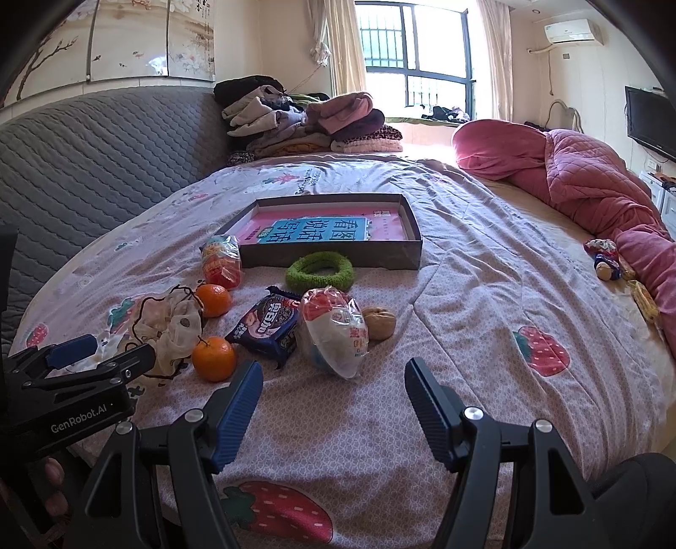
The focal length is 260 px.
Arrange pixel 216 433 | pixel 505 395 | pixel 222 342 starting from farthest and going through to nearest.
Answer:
pixel 222 342
pixel 505 395
pixel 216 433

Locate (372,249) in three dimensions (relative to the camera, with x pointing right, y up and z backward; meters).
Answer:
(0.044, 0.054, -0.301)

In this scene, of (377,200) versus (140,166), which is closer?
(377,200)

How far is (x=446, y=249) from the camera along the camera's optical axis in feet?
1.12

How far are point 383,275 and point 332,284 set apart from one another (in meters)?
0.07

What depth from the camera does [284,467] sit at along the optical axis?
0.13 metres

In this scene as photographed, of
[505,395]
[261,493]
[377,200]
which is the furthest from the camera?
[377,200]

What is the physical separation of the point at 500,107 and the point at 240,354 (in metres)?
3.29

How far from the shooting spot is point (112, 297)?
0.28 meters

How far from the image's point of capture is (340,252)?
0.31 metres

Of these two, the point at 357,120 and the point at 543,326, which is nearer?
the point at 543,326

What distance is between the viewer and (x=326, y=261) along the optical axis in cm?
30.3

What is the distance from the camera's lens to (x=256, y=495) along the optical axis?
11.9 centimetres

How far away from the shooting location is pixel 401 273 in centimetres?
29.9

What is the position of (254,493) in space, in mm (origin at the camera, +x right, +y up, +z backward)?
(-50, -122, -120)

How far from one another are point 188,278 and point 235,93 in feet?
4.87

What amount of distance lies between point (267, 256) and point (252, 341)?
0.15 m

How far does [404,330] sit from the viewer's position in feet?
0.73

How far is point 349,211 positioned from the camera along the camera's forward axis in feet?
1.57

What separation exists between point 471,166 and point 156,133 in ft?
4.15

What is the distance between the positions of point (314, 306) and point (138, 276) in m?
0.35

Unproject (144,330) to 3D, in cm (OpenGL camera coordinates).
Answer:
(-17.3, -3.1, -18.7)

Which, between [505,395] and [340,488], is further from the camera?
[505,395]
